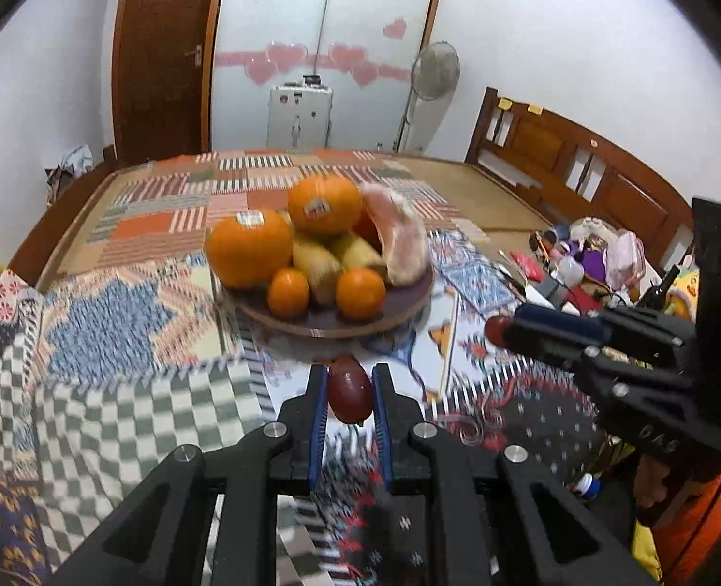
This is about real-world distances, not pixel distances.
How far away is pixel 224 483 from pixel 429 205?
0.985 metres

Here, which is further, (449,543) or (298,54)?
(298,54)

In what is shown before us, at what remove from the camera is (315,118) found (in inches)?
59.47

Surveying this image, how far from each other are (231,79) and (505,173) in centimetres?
179.5

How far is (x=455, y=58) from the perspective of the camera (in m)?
1.360

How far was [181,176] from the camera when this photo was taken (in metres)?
0.859

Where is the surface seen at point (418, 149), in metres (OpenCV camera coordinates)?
(0.453, -1.106, 2.082)

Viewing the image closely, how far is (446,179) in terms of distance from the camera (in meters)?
1.239

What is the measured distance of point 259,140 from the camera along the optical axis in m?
1.812

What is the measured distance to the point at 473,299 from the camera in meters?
0.294

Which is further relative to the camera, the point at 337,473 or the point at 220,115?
the point at 220,115

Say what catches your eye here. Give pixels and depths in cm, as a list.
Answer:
- small dark red fruit [349,395]: 11.2 cm
- brown plate [332,325]: 21.6 cm
- wooden bench [583,170]: 97.9 cm

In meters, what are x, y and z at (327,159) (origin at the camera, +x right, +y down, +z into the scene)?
(-0.134, -0.557, 1.148)

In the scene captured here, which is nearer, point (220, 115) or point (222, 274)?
point (222, 274)

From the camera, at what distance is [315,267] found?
0.725 feet

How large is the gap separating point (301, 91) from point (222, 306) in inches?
64.67

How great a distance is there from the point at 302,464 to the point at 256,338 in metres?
0.159

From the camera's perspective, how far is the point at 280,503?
128 millimetres
